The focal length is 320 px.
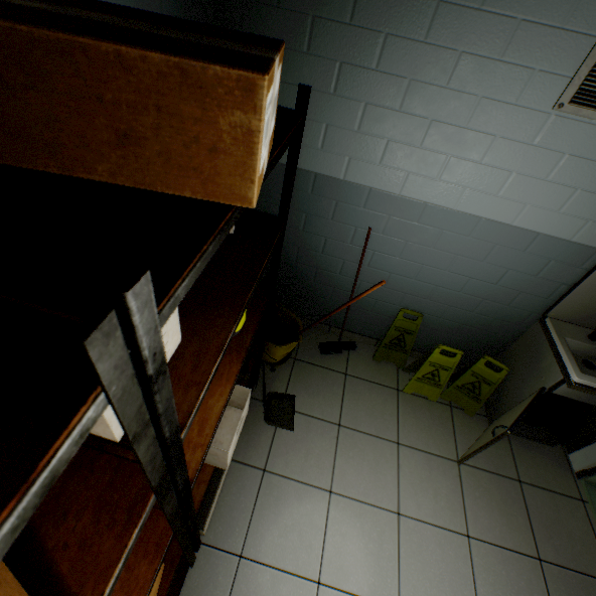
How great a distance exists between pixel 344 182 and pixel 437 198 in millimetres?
642

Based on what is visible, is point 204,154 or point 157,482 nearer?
point 204,154

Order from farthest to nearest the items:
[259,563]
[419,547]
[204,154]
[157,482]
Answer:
[419,547], [259,563], [157,482], [204,154]

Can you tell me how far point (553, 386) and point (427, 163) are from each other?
72.0 inches

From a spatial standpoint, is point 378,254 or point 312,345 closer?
point 378,254

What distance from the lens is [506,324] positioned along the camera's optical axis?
9.28 ft

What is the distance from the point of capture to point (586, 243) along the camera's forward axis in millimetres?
2208

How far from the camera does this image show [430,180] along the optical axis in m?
2.14

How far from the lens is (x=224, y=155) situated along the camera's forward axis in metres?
0.64

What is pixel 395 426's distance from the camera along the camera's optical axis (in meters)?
2.81

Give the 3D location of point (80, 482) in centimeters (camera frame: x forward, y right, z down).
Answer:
(73, -49, 42)

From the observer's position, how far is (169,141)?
0.62 meters

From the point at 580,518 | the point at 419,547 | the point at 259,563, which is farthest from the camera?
the point at 580,518

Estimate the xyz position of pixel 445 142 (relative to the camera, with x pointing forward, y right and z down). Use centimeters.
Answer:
(197, 90, -96)

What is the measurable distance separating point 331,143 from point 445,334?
2031 millimetres

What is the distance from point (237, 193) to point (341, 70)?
5.29 ft

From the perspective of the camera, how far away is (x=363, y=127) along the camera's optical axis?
2.00 meters

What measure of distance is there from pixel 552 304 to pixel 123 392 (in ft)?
10.2

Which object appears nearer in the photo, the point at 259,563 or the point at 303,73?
the point at 303,73

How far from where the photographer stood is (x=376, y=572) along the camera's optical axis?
2106 millimetres

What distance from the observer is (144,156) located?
0.64m

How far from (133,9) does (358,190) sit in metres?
1.75

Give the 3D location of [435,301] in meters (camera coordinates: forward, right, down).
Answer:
(2.82, 1.19, 0.03)
